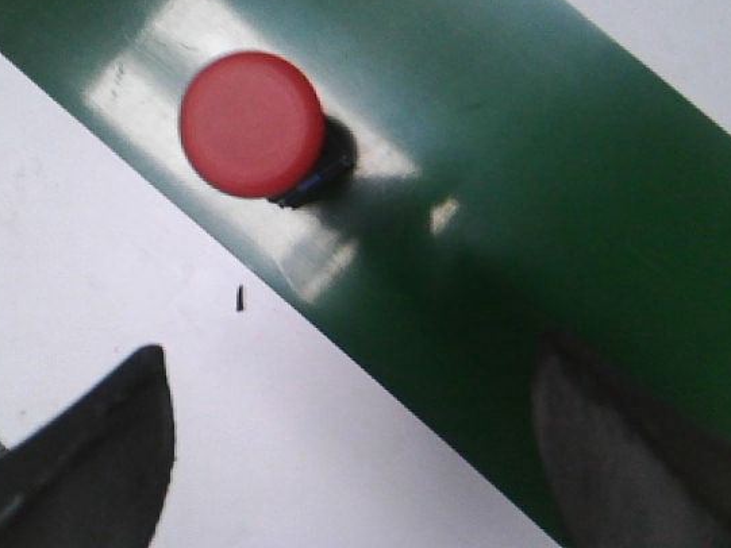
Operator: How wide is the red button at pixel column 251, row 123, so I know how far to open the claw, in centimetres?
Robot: Approx. 3.1 cm.
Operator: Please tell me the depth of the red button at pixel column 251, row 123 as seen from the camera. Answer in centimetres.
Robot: Approx. 13.9 cm.
